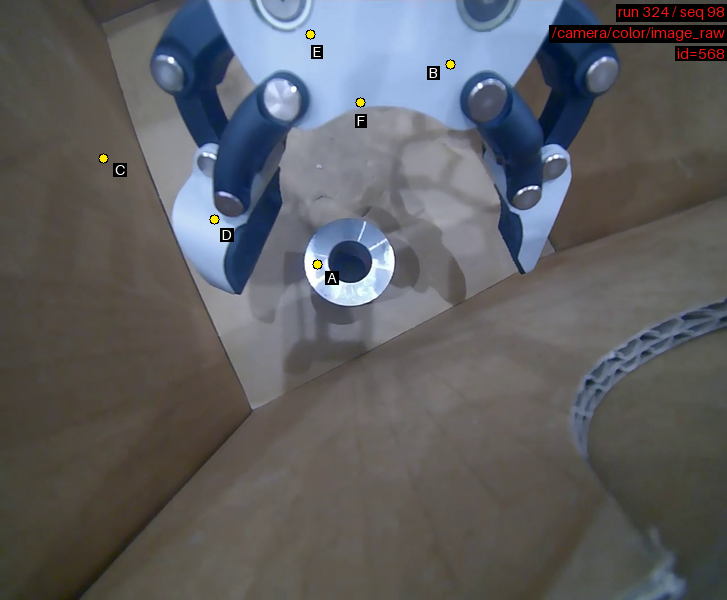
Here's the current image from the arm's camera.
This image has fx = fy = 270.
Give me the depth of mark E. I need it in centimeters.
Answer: 6
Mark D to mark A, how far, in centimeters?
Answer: 5
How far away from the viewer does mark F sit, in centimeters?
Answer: 7
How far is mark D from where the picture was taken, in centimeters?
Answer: 8
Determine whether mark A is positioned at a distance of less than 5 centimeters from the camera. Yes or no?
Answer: No.
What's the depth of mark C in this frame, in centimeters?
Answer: 12
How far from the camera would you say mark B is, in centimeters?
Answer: 6
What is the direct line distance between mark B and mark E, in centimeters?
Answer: 3
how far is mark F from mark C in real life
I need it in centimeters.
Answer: 14
